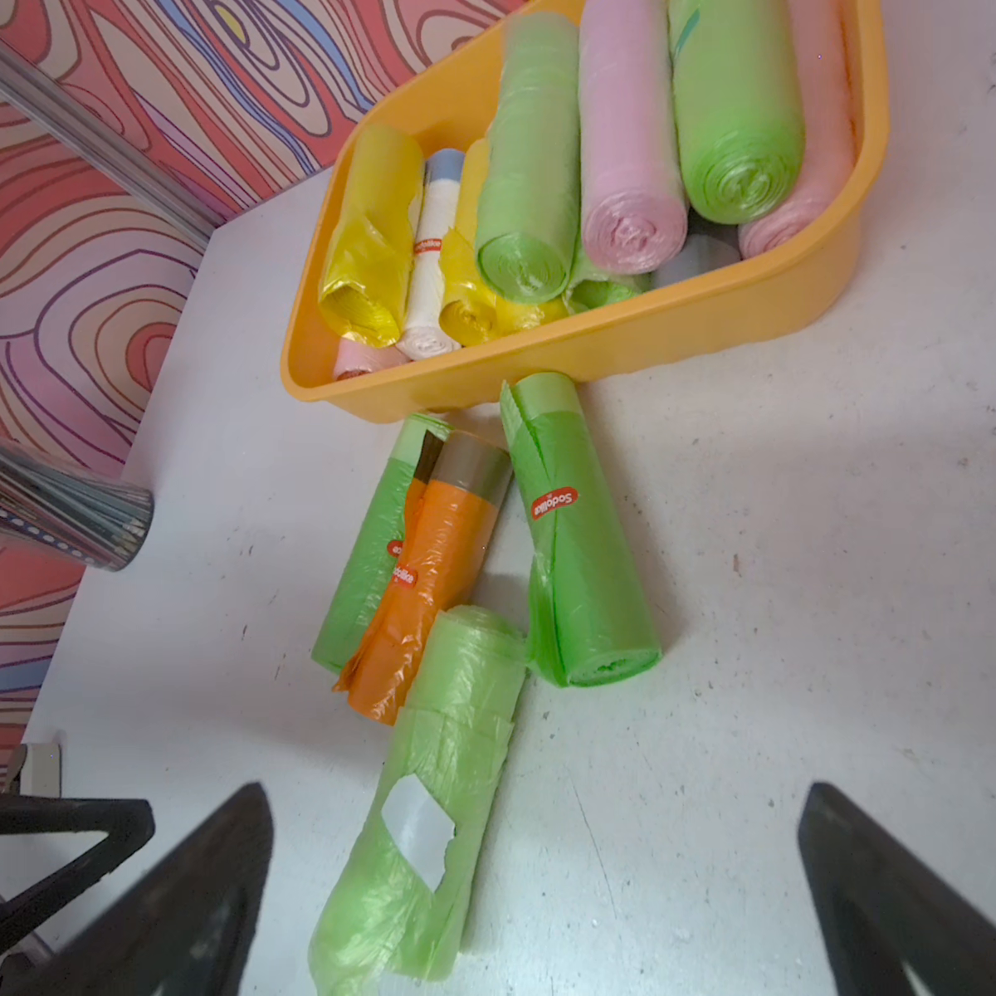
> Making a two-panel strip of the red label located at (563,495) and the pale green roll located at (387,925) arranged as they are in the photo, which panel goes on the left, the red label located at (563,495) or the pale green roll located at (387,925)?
the pale green roll
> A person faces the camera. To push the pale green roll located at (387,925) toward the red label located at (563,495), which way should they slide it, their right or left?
left
